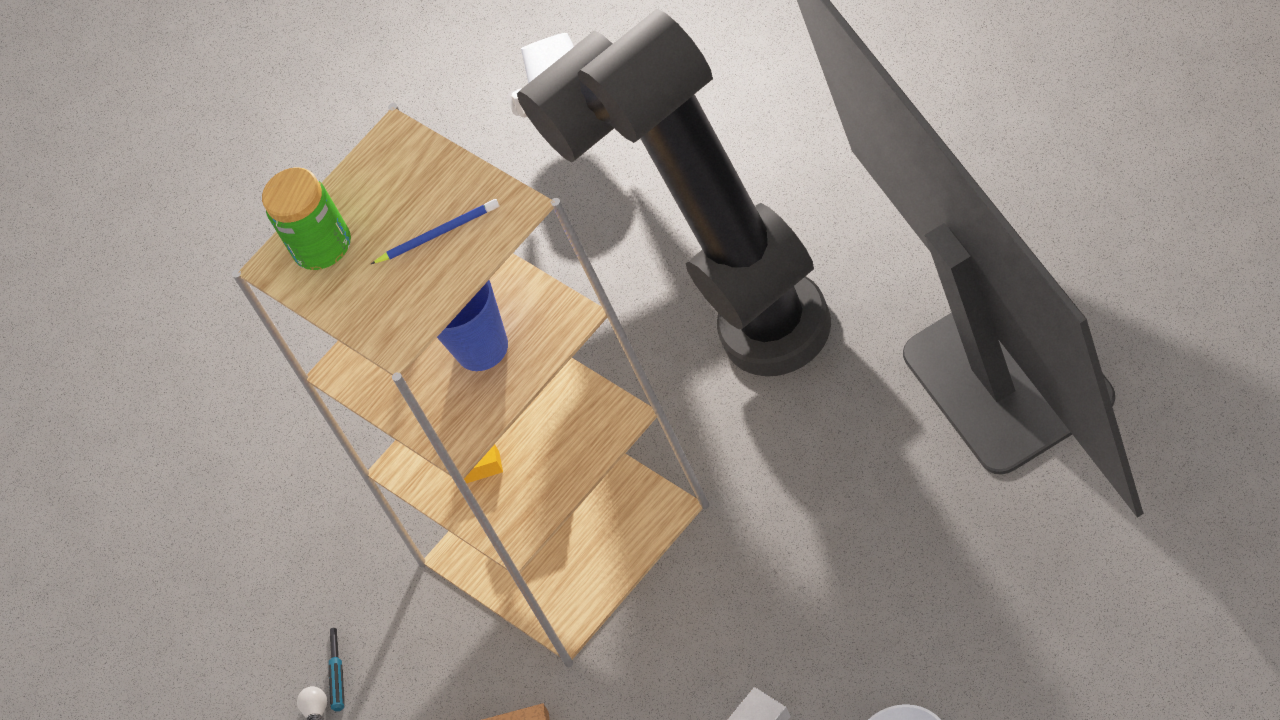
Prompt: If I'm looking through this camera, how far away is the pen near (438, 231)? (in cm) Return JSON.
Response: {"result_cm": 344}

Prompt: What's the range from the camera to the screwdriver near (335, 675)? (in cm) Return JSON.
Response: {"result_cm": 391}

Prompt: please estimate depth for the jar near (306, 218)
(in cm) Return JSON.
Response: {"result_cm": 340}

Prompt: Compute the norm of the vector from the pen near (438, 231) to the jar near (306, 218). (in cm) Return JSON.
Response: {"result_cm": 13}

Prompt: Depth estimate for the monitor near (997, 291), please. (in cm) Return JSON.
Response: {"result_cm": 364}

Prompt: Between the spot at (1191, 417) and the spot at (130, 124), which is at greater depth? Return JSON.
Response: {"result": "spot at (130, 124)"}

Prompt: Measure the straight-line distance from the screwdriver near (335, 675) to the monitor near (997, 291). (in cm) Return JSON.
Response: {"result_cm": 88}

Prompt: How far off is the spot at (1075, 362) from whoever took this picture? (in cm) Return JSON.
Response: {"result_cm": 347}

